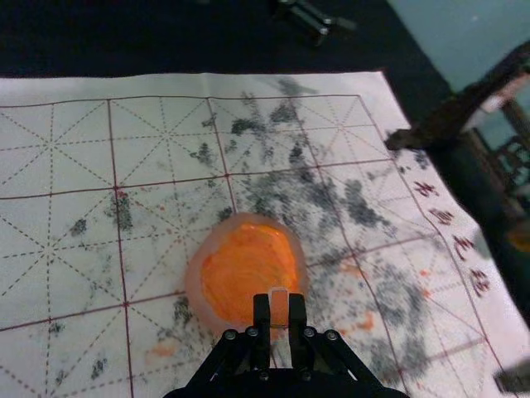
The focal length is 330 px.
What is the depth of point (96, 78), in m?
0.33
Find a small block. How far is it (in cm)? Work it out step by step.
Location: (279, 306)
Edge pixels: (279, 289), (279, 327)
Span in the image = 327 - 289 = 38 px
Physical span ≈ 1.7 cm
Depth = focal length * physical span / span in the image = 330 * 1.7 / 38 = 14.8 cm
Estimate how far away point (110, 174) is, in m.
0.28
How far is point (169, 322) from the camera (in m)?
0.24
